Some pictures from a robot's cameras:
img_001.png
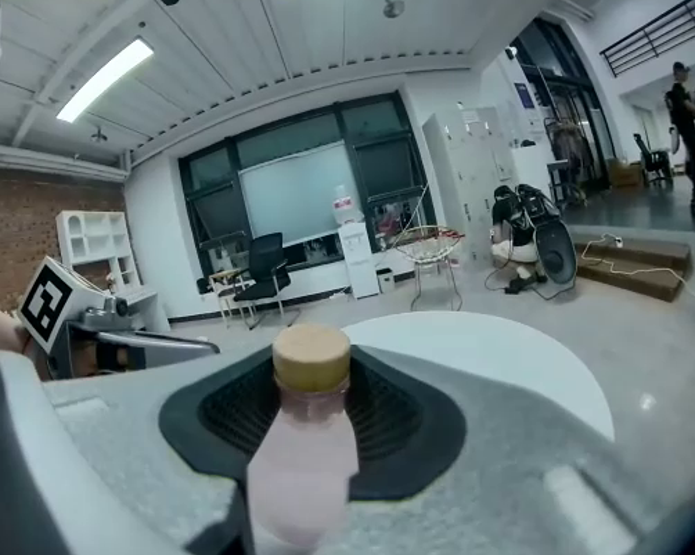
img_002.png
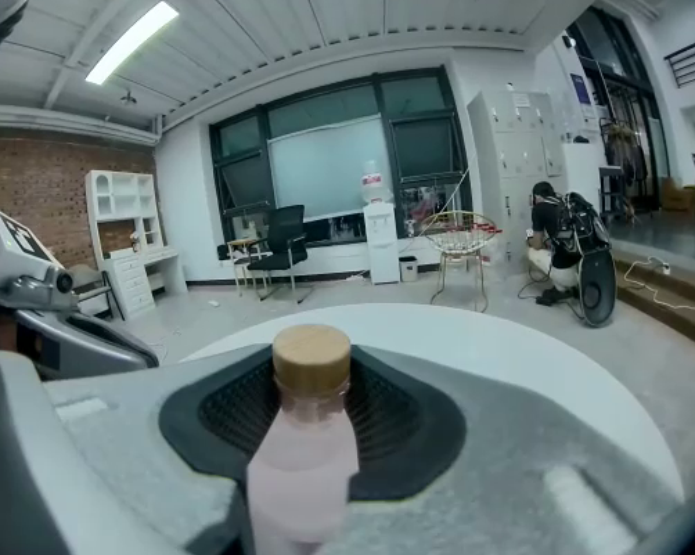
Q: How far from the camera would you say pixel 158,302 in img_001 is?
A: approx. 7.5 ft
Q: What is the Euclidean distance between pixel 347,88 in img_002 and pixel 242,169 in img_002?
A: approx. 6.3 ft
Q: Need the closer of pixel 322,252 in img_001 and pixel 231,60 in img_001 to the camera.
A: pixel 231,60 in img_001
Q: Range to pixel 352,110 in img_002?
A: approx. 7.3 ft
